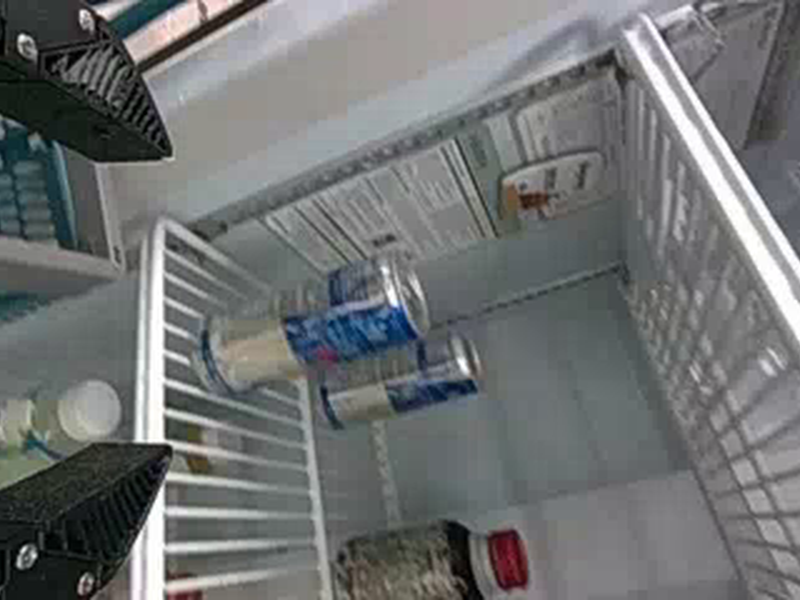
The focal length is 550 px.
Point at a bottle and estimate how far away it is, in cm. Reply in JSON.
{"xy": [433, 561], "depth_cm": 35.5}
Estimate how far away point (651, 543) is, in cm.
44.8
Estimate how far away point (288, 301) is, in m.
0.303
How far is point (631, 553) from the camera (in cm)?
45.1
